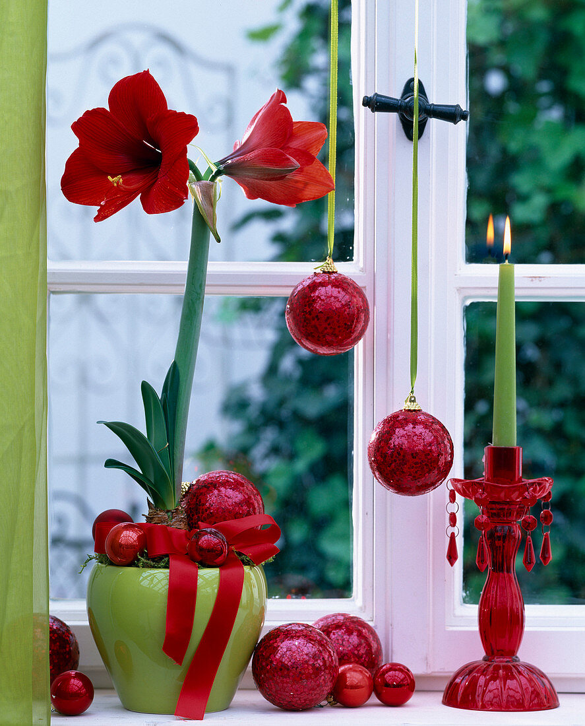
Question: Looking at this photo, what's the depth of the lit green candle at column 506, row 352? Answer in a sentence.
Answer: The lit green candle at column 506, row 352 lies at roughly 123cm from the camera.

Question: How far is the green ceramic pot at column 144, row 633 from the surface at column 345, row 519? Answer in a sentence.
Answer: The estimated distance from the surface at column 345, row 519 to the green ceramic pot at column 144, row 633 is 30cm.

Question: Between the red glass candlestick at column 501, row 593 and the lit green candle at column 506, row 352, how far is it? Answer in a sentence.
Answer: The red glass candlestick at column 501, row 593 lies at a distance from the lit green candle at column 506, row 352 of about 23cm.

Question: Of the red satin ribbon at column 187, row 596 and the window latch at column 409, row 108, which is a longer way from the camera? Answer in a sentence.
Answer: In this photo, of the red satin ribbon at column 187, row 596 and the window latch at column 409, row 108, the more distant one is the window latch.

